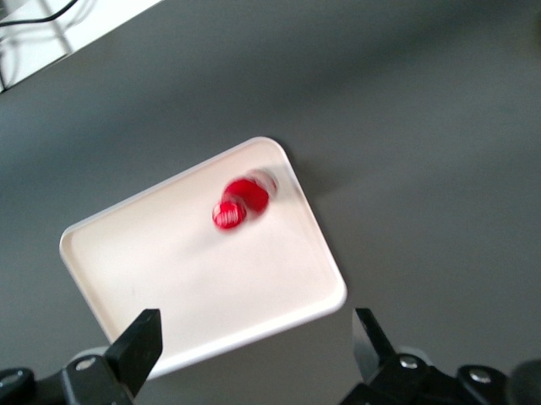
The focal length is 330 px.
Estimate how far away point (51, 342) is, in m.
0.54
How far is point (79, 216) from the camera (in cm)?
49.9
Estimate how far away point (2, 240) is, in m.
0.52
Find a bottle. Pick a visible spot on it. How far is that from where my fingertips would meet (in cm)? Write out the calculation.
Where the fingertips would meet: pixel (253, 314), depth ≈ 15.5 cm
Bottle: pixel (247, 196), depth ≈ 34.5 cm
Ahead = object depth − fingertip depth = 34.5 − 15.5 = 19.0 cm
Right of the fingertips ≈ -1.9 cm
Down from the fingertips ≈ -6.1 cm
Straight-line distance = √(ahead² + right² + down²) = √(19.0² + (-1.9)² + (-6.1)²) = 20.0 cm
